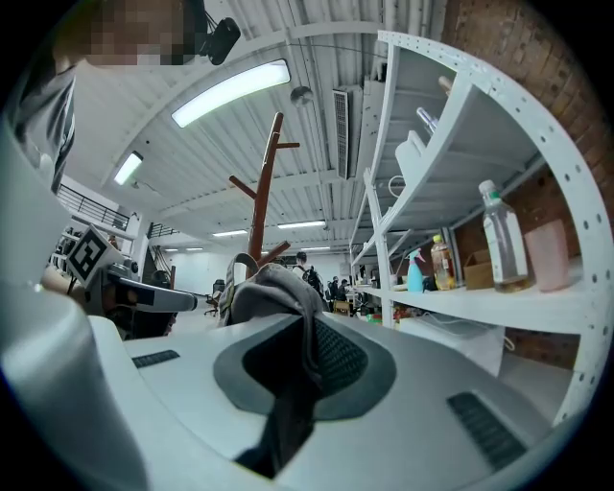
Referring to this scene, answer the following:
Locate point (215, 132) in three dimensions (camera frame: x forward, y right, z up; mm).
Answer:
(1455, -1223, 1462)

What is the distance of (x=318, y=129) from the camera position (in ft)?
5.122

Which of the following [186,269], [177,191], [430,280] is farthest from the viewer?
[186,269]

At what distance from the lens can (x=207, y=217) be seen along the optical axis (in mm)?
3715

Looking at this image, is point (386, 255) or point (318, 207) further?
point (318, 207)

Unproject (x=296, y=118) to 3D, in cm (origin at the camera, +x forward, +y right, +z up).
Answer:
(140.7, -12.9, 147.6)

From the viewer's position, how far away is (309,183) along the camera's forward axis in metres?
2.334

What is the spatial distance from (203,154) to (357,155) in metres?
2.270

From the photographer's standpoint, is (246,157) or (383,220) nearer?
(383,220)

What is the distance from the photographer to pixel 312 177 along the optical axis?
7.617 feet

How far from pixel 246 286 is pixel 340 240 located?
4994mm

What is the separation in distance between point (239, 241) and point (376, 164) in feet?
16.067

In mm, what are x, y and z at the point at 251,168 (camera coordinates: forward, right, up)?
(2195, -939, 1257)

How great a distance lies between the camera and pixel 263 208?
1.136ft

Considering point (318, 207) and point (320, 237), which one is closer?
point (318, 207)

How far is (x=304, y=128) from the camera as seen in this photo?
1.551m

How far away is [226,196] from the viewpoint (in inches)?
105.52

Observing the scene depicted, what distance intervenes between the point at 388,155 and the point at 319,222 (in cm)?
262.0

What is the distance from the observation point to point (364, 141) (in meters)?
1.384

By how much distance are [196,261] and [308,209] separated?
4629 millimetres

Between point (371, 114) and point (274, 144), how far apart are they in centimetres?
138.6

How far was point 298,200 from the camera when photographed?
3.198 m

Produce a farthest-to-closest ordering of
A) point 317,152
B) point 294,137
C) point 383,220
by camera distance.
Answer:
1. point 317,152
2. point 294,137
3. point 383,220
